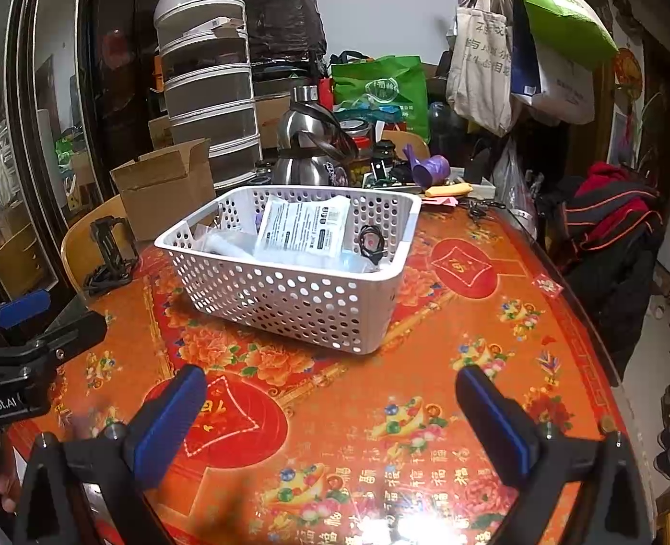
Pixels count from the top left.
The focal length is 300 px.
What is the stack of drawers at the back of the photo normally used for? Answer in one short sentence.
It is normally used for storing and organizing household items.
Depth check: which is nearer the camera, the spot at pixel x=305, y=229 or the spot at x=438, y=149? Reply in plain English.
The spot at pixel x=305, y=229 sits closer.
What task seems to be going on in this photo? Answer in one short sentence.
A gripper seems to be about to handle the container on the table or the things in it.
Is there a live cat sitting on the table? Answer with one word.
No
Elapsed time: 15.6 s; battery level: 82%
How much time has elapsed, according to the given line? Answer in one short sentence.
The elapsed time is 15.6 s.
